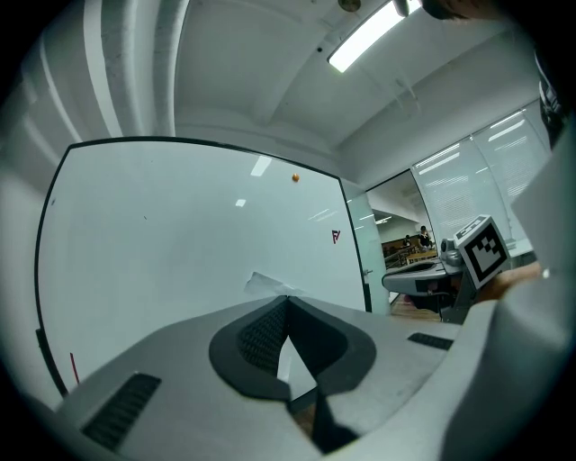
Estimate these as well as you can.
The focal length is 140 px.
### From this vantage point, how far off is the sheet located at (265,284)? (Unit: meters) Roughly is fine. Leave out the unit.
0.3

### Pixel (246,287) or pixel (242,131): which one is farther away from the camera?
pixel (242,131)

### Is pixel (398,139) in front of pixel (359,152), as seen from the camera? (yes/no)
Yes

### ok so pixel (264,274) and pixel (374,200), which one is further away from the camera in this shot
pixel (374,200)

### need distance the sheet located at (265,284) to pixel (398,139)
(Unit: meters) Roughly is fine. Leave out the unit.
3.0

